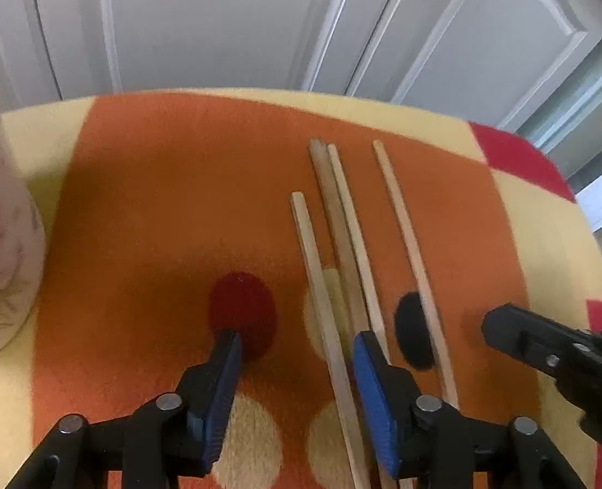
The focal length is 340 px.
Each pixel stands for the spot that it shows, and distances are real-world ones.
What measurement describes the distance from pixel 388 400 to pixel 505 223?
0.562ft

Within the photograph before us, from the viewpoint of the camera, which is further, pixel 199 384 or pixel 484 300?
pixel 484 300

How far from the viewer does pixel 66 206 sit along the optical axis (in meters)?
0.13

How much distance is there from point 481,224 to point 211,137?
0.537 feet

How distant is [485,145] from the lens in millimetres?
225

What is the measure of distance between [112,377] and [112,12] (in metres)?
0.41

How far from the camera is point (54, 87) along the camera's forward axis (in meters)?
0.35

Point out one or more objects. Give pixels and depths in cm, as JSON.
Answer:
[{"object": "mat", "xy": [137, 188], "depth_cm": 14.2}]

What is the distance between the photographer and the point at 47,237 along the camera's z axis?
12.1 centimetres

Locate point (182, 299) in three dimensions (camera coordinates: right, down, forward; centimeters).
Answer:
(-4.7, 2.2, 12.7)

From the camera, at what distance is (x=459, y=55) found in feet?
1.43

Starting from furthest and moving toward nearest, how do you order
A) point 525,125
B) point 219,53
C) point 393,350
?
point 525,125
point 219,53
point 393,350

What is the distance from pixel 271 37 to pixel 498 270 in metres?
0.39

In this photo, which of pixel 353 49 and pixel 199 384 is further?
pixel 353 49

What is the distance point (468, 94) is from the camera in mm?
522

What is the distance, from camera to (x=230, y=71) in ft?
1.39

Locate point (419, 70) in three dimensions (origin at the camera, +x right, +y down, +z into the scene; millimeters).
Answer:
(191, -281, 467)

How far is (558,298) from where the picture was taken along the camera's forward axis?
7.19 inches
